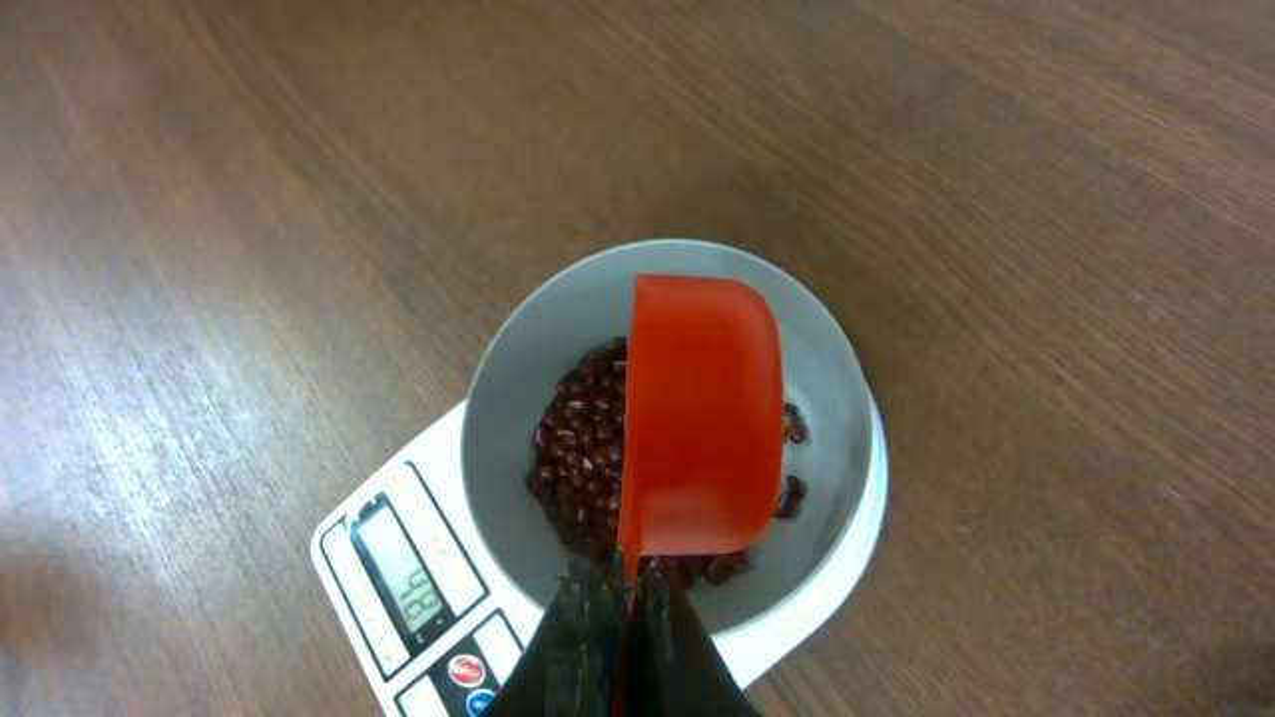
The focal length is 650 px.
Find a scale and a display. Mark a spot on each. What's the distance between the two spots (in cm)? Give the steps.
Scale: at (435, 616), depth ≈ 24.9 cm
Display: at (405, 576), depth ≈ 25.7 cm
Offset across the image ≈ 1.9 cm
Depth offset = 25.7 − 24.9 = 0.8 cm
Total distance = √(offset across the image² + depth offset²) = √(1.9² + 0.8²) = 2.1 cm
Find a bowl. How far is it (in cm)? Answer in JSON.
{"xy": [578, 311], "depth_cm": 22.0}
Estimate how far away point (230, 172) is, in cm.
39.0
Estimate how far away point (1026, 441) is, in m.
0.243
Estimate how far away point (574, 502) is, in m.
0.216
